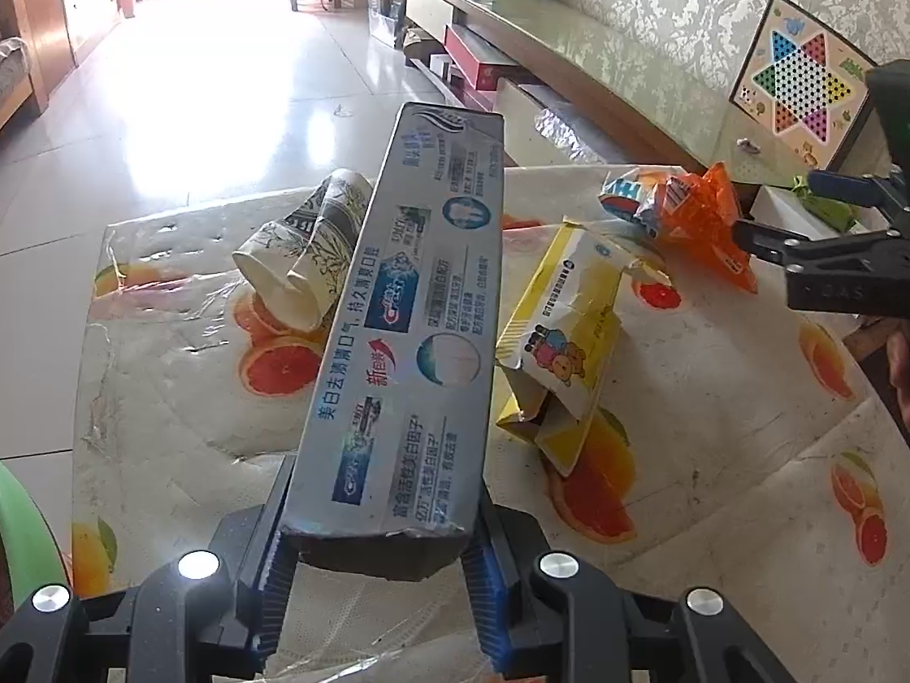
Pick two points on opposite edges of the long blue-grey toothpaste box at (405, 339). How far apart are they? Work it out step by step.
Real size ≈ 3.6 cm
Edges: (334, 322), (494, 362)
Apparent size = √((494 − 334)² + (362 − 322)²) = 165 px
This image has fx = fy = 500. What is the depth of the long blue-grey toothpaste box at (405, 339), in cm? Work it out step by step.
Depth = focal length × real size ÷ apparent size = 500 × 3.6 ÷ 165 = 10.9 cm
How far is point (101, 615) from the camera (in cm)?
6.8
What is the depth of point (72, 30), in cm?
181.6
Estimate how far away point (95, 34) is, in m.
2.16
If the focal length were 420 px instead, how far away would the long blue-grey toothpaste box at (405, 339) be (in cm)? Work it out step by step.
Depth = focal length × real size ÷ apparent size = 420 × 3.6 ÷ 165 = 9.2 cm
